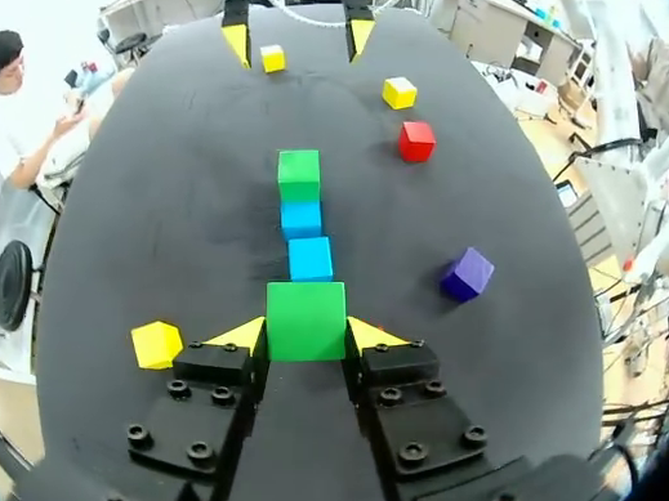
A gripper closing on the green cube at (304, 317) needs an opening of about 3.2 centimetres.
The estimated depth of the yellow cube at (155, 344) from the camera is 16.6 centimetres.
